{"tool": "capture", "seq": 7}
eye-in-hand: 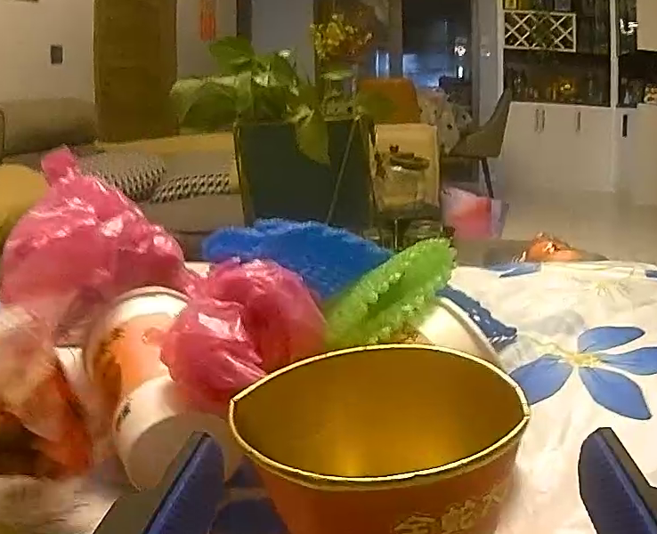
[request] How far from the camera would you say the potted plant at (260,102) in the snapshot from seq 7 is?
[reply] about 24.5 inches
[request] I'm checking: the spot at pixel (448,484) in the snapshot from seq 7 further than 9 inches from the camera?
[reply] nope
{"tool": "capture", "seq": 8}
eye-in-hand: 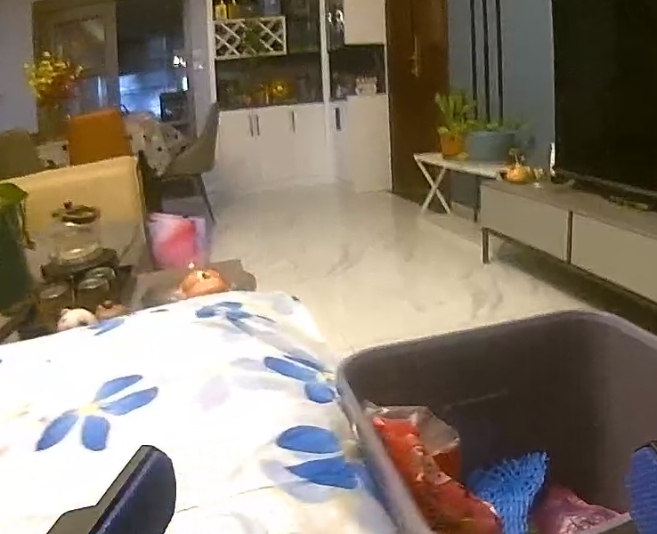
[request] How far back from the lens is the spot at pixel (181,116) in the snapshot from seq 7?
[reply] about 25.1 inches
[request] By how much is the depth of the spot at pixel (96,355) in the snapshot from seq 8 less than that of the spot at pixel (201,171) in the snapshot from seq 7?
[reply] 66.9 inches
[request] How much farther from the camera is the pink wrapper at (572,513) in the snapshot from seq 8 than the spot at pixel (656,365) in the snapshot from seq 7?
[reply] 5.4 inches
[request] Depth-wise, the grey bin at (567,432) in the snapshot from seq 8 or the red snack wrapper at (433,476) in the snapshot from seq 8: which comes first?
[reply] the red snack wrapper
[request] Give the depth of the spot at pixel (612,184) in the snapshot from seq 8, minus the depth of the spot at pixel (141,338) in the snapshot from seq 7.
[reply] 66.0 inches
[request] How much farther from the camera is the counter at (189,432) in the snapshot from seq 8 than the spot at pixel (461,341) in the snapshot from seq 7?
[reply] 5.5 inches
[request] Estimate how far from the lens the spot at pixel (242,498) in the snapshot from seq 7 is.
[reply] about 8.6 inches
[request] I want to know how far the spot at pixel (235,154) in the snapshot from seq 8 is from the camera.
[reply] about 196.5 inches
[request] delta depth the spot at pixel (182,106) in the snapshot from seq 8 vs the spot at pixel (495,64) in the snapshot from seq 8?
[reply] about 77.7 inches
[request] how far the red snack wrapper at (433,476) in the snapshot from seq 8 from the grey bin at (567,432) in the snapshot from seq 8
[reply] about 7.1 inches
